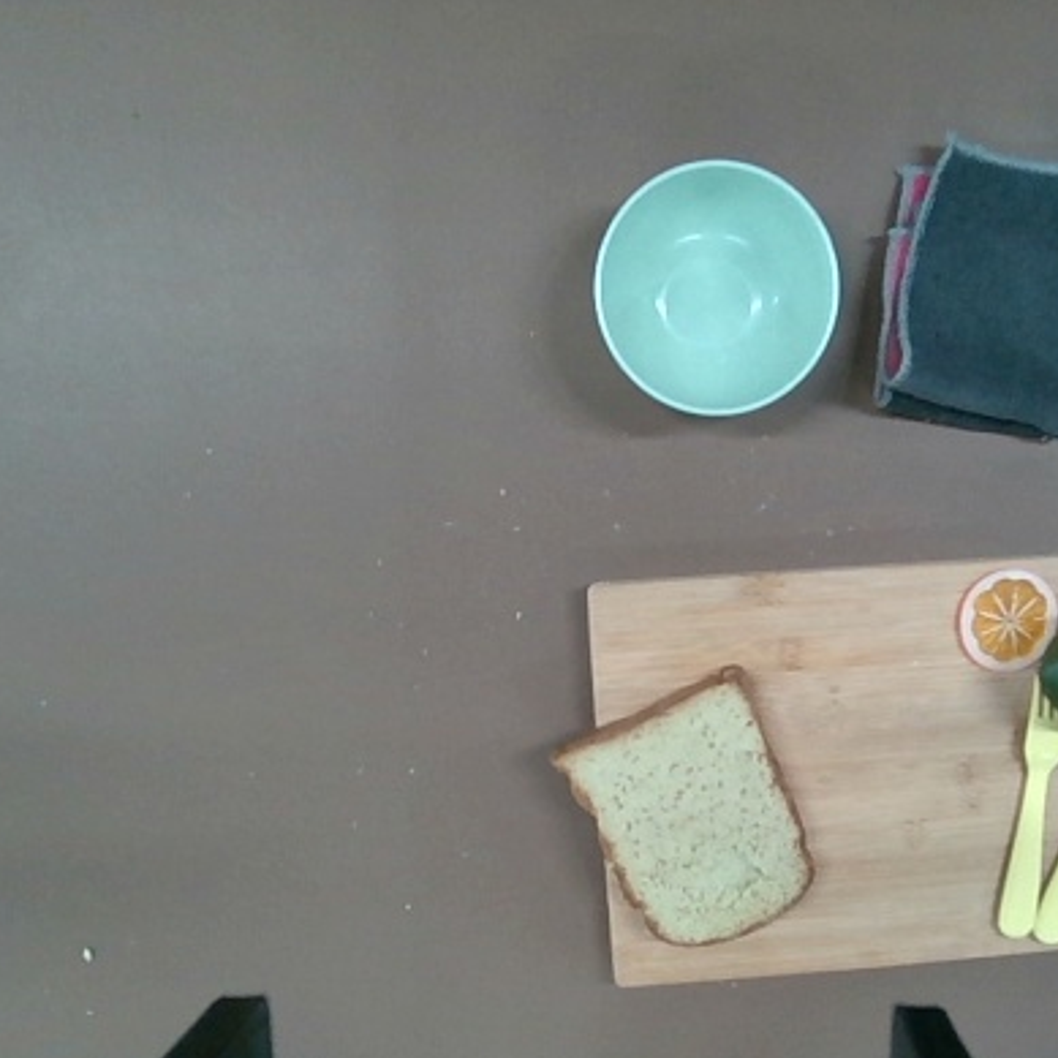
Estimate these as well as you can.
For a two-finger grasp, how wide is the green bowl? Answer: 11.9 cm
How far is the cutting board from me, looking through this camera? Answer: 59.8 cm
